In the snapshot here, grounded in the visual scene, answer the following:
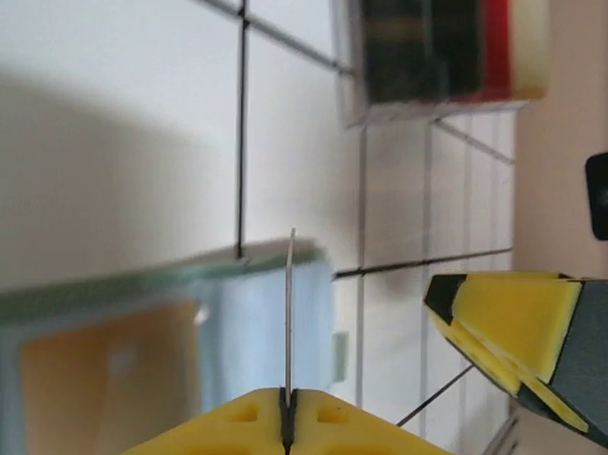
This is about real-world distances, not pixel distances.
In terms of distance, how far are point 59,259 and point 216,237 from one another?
0.059m

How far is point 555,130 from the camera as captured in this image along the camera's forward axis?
627 millimetres

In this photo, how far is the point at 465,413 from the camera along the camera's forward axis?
45.0 centimetres

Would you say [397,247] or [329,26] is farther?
[397,247]

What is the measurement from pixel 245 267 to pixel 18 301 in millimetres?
82

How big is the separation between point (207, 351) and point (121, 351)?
0.032 metres

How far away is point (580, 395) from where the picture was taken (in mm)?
169

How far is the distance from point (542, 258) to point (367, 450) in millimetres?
625

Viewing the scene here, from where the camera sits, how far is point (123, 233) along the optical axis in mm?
142

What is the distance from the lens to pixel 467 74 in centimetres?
24.0

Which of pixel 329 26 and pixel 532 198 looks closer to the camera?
pixel 329 26

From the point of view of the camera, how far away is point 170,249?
0.157 m

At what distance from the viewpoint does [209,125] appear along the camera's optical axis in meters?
0.171

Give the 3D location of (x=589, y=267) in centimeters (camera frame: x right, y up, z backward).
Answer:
(33.5, -4.6, -60.4)

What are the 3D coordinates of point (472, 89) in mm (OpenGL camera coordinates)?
(79, 65, -243)

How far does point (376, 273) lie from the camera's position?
28.5 centimetres

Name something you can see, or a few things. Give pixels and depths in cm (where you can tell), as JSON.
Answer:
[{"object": "thin dark card", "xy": [288, 329]}, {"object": "tan card", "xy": [93, 397], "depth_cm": 12.6}]

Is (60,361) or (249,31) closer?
(60,361)
